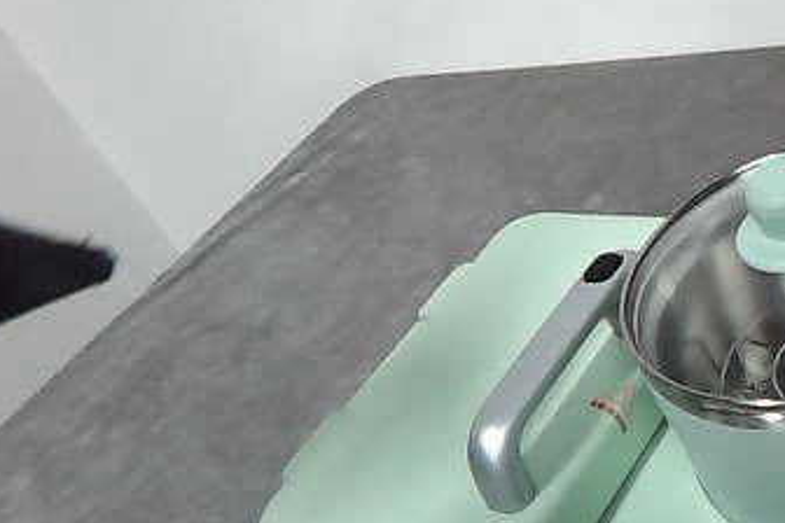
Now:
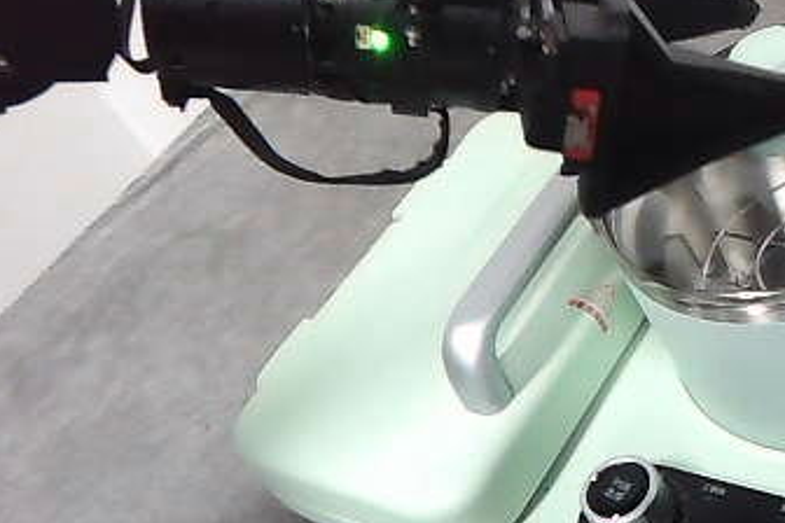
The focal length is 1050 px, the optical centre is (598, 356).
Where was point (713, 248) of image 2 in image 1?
[731, 354]
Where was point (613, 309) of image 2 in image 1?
[633, 410]
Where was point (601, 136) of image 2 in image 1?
moved
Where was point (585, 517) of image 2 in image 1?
out of view
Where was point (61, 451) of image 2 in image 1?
out of view
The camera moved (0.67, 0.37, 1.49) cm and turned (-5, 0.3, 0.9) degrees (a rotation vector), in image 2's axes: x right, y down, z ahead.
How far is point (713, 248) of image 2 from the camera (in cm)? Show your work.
In image 1: (731, 354)
Lens distortion: small
Corrected for the turn = (731, 354) rotated by (5, -0.3, -0.9) degrees = (725, 260)
Shift in x = 725 - 713 = 12 px
Pixels from centre = 725 - 598 = 127 px
Depth = (focal length * move right - pixels from centre * move ahead) / shift = (1050 * 0.67 - 127 * 1.49) / 12 = (703.5 - 189.23) / 12 = 514.27 / 12 = 42.9 cm
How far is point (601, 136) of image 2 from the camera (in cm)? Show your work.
In image 1: it moved, so can't triangulate
Estimated depth ~ 33.4 cm
